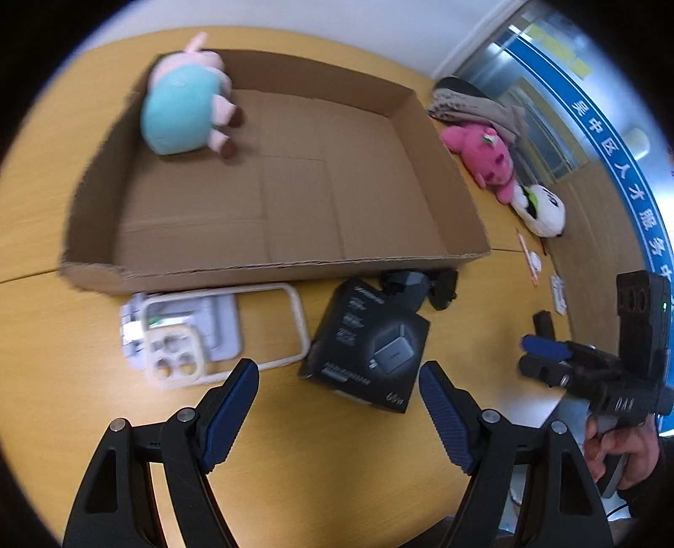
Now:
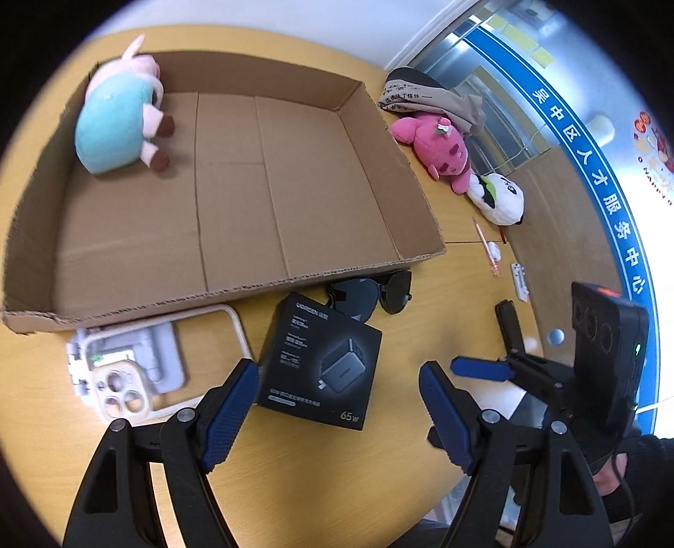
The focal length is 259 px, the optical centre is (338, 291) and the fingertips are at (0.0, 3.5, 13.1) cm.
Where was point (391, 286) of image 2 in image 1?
[440, 283]
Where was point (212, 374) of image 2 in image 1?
[266, 347]
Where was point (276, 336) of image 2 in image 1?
[333, 316]
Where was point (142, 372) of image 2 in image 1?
[198, 338]
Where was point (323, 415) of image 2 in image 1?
[370, 396]
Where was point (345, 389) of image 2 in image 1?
[394, 371]
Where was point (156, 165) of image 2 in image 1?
[226, 151]
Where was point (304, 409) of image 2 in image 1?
[353, 387]
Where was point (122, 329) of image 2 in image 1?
[183, 295]
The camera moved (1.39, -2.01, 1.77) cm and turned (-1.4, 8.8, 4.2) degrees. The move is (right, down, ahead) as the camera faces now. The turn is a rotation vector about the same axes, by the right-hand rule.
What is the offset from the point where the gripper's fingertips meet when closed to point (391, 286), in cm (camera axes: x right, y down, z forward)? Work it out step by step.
Same point in image 1: (440, 283)
Lens distortion: too large to triangulate
Depth by eye ≈ 31.4 cm
Right of the camera = (x - centre x) × depth / focal length = (391 - 338) × 31.4 / 259 = 6.4 cm
Down from the camera = (y - centre y) × depth / focal length = (286 - 291) × 31.4 / 259 = -0.6 cm
Offset = (right, down, depth) - fingertips = (6.4, -0.6, 31.4) - (0.0, 3.5, 13.1) = (6.4, -4.1, 18.3) cm
Would the fingertips close on that exact spot? no
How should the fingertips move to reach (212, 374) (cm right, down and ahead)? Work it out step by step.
Same point in image 1: (266, 347)
Lens distortion: too large to triangulate
Depth by eye ≈ 19.6 cm
Right of the camera ≈ -10.9 cm
Down from the camera ≈ 7.2 cm
Offset = (right, down, depth) - fingertips = (-10.9, 7.2, 19.6) - (0.0, 3.5, 13.1) = (-10.9, 3.7, 6.5) cm
Would the fingertips close on that exact spot? no
